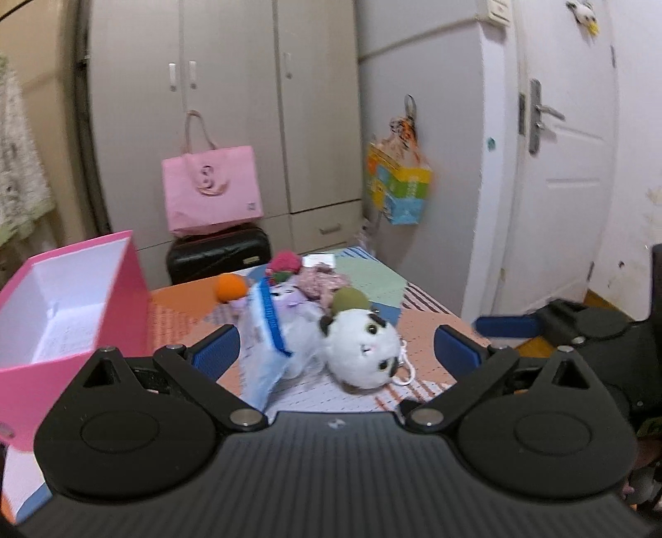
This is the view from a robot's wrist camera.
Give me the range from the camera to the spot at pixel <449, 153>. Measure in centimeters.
83.2

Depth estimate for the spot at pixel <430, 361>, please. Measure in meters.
0.301

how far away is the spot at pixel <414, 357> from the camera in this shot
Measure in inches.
12.1

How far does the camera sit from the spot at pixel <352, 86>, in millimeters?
1156

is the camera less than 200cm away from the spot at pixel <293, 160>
yes

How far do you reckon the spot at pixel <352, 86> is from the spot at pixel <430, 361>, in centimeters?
118.4

